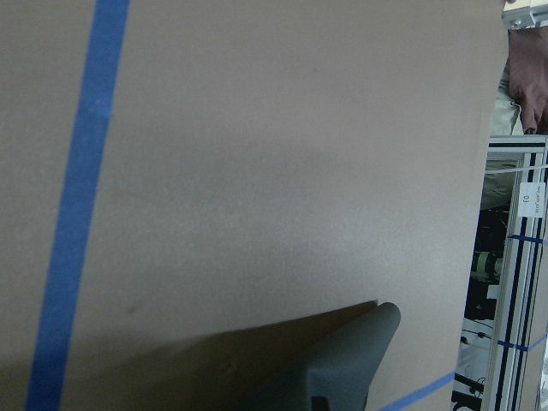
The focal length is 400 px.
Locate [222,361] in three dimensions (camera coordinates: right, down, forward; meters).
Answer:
(-0.024, 0.073, 0.182)

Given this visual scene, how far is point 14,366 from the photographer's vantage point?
119 millimetres

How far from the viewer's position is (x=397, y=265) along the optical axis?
0.302 meters

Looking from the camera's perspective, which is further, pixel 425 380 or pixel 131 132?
pixel 425 380

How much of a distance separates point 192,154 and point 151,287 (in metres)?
0.054

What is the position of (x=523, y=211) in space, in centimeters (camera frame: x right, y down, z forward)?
(62.3, 1.9, 98.5)

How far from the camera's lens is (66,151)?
123 mm

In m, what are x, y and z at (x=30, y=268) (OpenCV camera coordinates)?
(-0.074, 0.019, 0.119)

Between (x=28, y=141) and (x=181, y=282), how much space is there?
7.5 cm

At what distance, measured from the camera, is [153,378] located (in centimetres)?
15.6

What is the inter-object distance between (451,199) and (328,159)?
0.200 m

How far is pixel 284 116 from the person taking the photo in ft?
0.635

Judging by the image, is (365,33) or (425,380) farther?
(425,380)

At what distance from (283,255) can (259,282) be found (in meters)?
0.020

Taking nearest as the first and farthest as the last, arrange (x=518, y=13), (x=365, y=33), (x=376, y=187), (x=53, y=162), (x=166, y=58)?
(x=53, y=162) < (x=166, y=58) < (x=365, y=33) < (x=376, y=187) < (x=518, y=13)

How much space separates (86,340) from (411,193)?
0.249 m

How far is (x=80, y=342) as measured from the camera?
0.133 meters

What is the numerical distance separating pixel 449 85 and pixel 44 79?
319mm

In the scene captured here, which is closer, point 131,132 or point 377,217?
point 131,132

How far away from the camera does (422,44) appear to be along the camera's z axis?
295 millimetres

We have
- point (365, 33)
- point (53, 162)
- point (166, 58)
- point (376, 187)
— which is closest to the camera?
point (53, 162)

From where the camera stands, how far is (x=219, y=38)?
16.0cm

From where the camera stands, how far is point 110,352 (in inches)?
5.56
